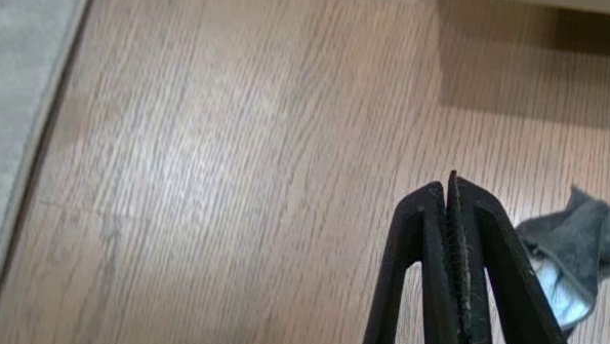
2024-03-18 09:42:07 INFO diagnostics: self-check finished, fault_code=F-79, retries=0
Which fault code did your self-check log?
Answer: The self-check logged fault code F-79.
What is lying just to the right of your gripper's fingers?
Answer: A crumpled grey cloth
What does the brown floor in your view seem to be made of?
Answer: Wood, or a wood-look material
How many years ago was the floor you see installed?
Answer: I can't tell from the photo when the floor was installed.
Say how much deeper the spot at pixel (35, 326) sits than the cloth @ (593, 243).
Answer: about 12.8 cm
